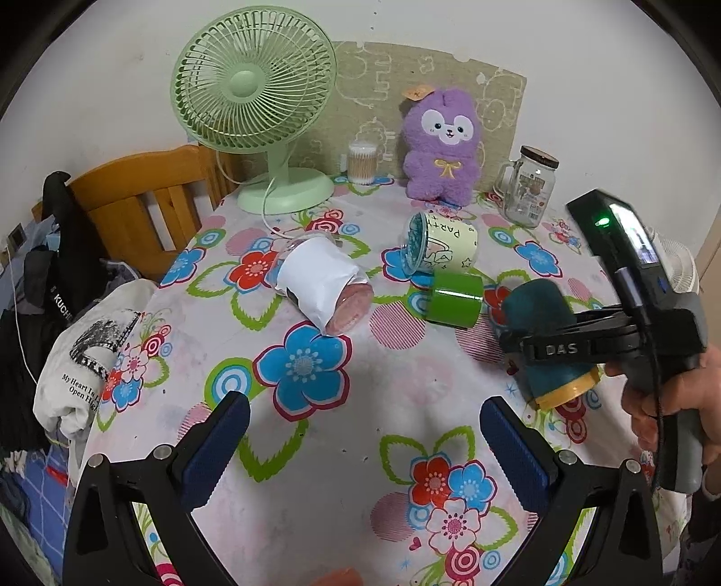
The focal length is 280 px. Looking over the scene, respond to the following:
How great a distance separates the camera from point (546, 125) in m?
0.382

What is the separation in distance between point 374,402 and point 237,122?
1.144 feet

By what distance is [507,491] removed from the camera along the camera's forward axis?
0.162 metres

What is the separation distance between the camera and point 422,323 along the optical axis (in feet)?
0.881

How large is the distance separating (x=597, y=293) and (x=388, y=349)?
36.7 centimetres

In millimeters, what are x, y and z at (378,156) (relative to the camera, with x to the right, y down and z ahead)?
(31, -315, 489)

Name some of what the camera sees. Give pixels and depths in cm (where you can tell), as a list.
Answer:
- green fan [254, 90]: 22.3 cm
- lidded glass jar [527, 189]
- flowered tablecloth [315, 450]: 18.5 cm
- purple plush [442, 144]: 37.8 cm
- green cup [455, 299]: 23.6 cm
- small clear tub [361, 162]

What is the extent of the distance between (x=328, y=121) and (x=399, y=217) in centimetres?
25.4

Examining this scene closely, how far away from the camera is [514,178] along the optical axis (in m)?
0.387

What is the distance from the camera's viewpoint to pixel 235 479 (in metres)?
0.163

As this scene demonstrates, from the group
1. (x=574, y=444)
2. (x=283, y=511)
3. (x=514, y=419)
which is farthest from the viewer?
(x=574, y=444)

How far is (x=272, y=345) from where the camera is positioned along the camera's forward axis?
9.63 inches

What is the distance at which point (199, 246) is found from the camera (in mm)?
344

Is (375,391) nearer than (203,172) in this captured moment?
Yes

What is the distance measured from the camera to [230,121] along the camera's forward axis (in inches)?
9.95

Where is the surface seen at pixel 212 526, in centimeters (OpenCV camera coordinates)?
(-10.9, 15.4, 13.5)

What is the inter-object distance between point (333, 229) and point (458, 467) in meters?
0.326
